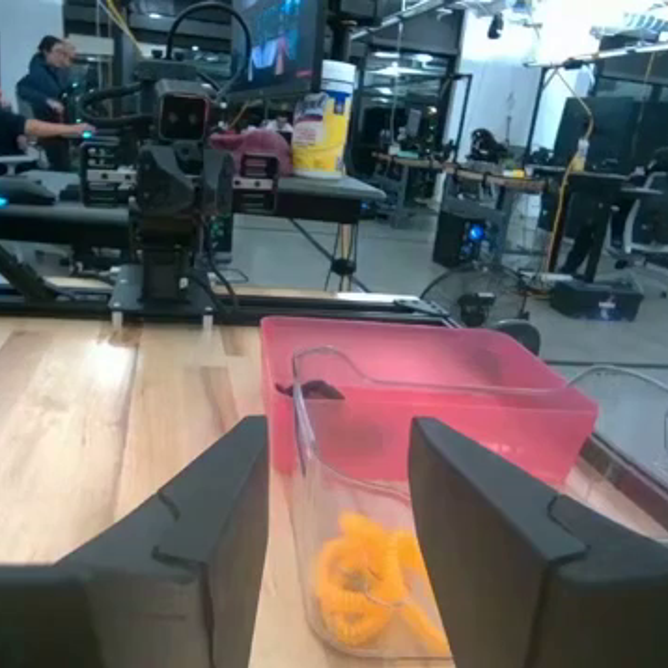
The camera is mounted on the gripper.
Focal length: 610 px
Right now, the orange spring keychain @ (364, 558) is twenty-five centimetres from the gripper tips.
